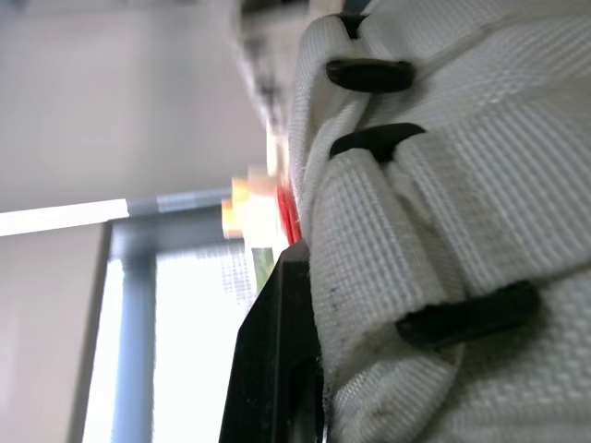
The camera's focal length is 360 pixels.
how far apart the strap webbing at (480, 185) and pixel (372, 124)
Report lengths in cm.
2.7 centimetres
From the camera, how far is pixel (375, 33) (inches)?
3.0 inches
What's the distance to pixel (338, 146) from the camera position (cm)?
6.2 centimetres
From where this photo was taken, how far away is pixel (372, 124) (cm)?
7.3 centimetres
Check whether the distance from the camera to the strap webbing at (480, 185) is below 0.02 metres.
no
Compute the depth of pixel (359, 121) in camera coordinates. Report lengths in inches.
2.9 inches
